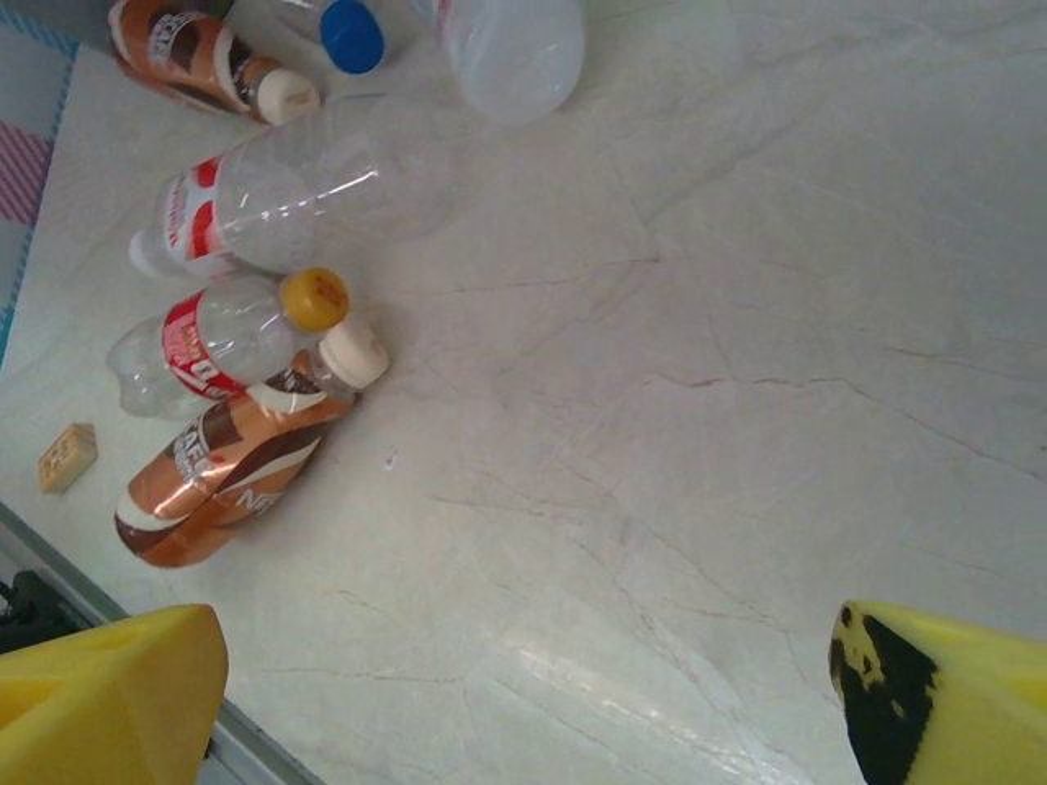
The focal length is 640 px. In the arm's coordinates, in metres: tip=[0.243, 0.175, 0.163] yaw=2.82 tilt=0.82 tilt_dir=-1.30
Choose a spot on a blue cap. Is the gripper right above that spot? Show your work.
Blue cap: pixel (350, 33)
Where the gripper would land: (753, 566)
Gap right in the image ≈ -0.166 m
Gap up in the image ≈ 0.260 m
Image right, in the arm's axes = (cos(yaw), sin(yaw)) = (cos(2.82), sin(2.82)) = (-0.949, 0.316)
Image up, in the arm's axes = (-sin(yaw), cos(yaw)) = (-0.316, -0.949)
Move = gap right × image right + gap up × image up = -0.166 × (-0.949, 0.316) + 0.260 × (-0.316, -0.949) = (0.075, -0.299) m
Target = tip + move = (0.243, 0.175) + (0.075, -0.299) = (0.318, -0.124) m
Distance to move = √(0.075² + (-0.299)²) = 0.308 m
Lined up (within 0.02 m)? 0.308 ≥ 0.02, so no
